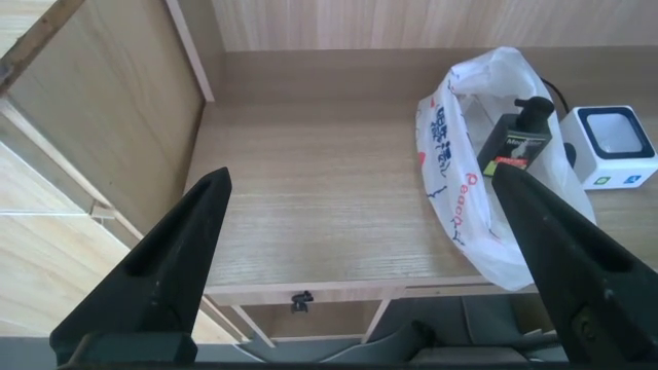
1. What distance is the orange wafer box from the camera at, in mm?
no orange wafer box visible
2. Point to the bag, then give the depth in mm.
(473, 175), 393 millimeters
